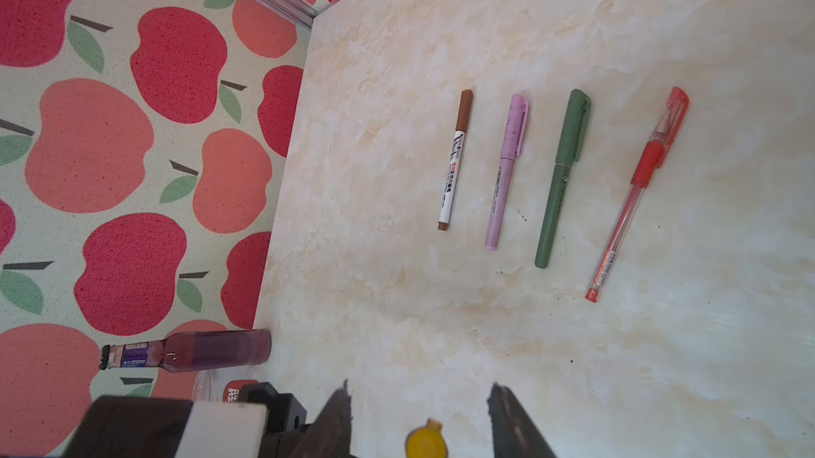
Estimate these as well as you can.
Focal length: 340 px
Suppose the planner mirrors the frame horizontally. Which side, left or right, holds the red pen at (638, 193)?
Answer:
left
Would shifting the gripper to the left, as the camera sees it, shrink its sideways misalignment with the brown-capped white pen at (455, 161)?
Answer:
no
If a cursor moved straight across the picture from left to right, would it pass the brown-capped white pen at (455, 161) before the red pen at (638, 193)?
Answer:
yes
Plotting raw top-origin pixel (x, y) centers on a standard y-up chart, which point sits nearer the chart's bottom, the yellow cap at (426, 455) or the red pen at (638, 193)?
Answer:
the red pen
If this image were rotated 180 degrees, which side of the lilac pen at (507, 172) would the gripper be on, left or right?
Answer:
right
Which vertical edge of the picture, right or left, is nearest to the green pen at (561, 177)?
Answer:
right
